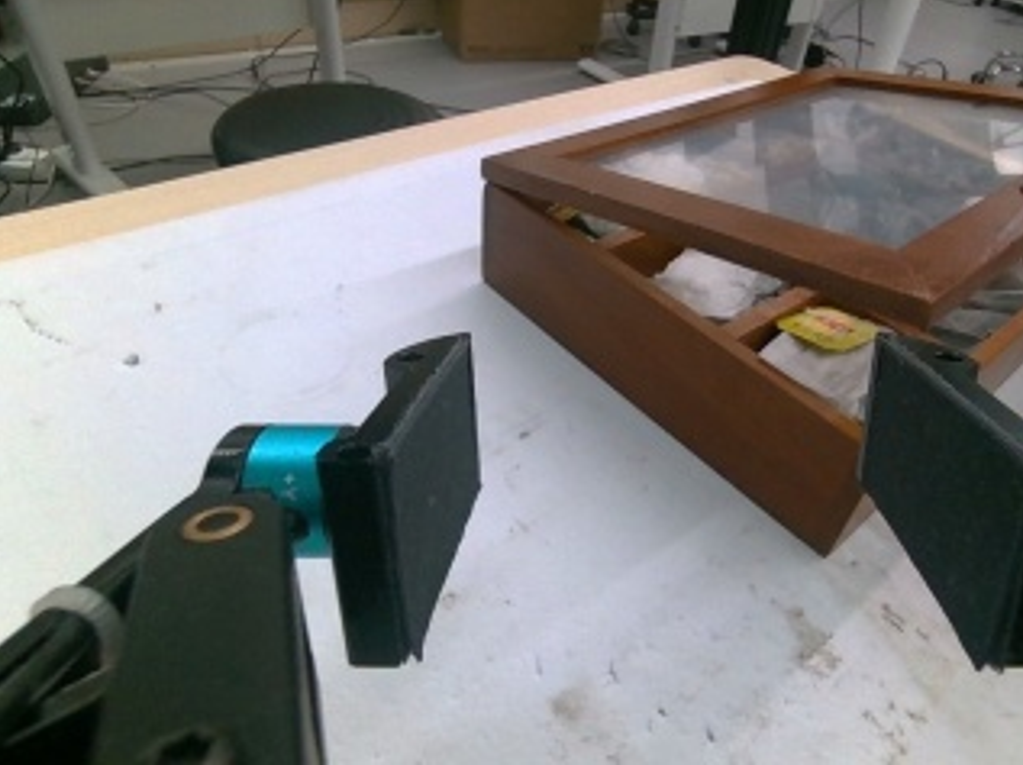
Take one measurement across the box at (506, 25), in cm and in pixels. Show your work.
Physical span: about 54.4 cm
Edges: (443, 25), (598, 25)
Span in pixels = 598 - 443 = 155 px
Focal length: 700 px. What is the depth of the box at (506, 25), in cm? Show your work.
Depth = focal length * physical span / span in pixels = 700 * 54.4 / 155 = 245.7 cm
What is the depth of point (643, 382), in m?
0.27
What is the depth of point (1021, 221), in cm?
23.4
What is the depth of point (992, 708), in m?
0.20
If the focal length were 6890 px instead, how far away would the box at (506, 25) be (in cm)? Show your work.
Depth = focal length * physical span / span in pixels = 6890 * 54.4 / 155 = 2418.2 cm
